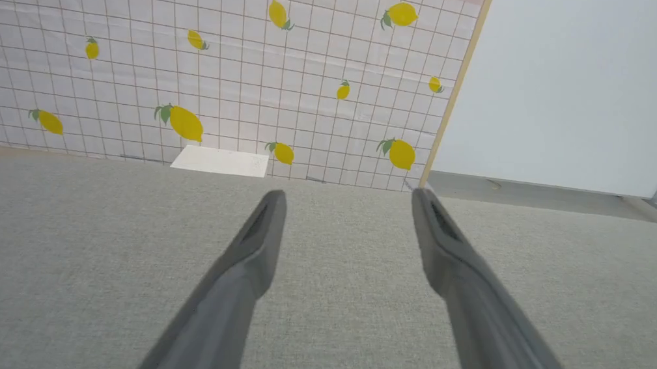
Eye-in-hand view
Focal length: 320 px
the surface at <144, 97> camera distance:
81 centimetres
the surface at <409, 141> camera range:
91 centimetres
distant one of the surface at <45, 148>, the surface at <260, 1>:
The surface at <45, 148>
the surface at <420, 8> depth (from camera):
73 centimetres
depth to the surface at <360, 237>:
31 centimetres
